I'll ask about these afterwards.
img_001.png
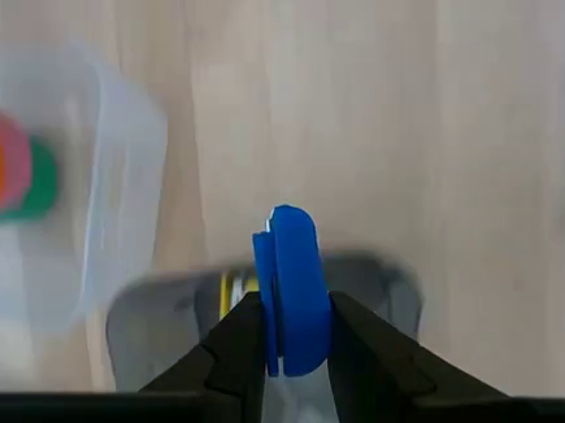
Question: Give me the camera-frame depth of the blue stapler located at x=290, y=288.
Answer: 98 millimeters.

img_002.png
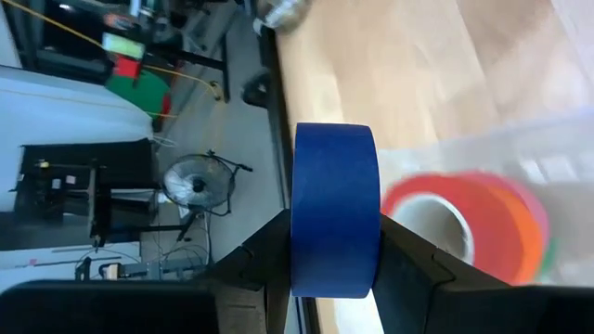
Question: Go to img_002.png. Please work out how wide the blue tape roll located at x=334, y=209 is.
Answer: 24 millimeters.

